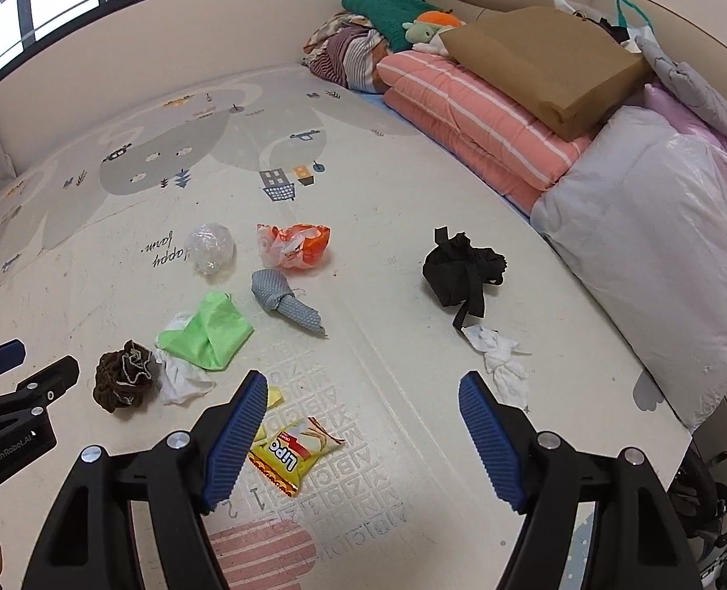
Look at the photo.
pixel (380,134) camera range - 70.2 cm
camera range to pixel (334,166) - 59.9 cm
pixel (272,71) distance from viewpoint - 106.0 cm
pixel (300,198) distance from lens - 53.6 cm
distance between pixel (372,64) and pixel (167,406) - 102.9 cm
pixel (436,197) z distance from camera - 56.6 cm
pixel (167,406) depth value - 32.1 cm
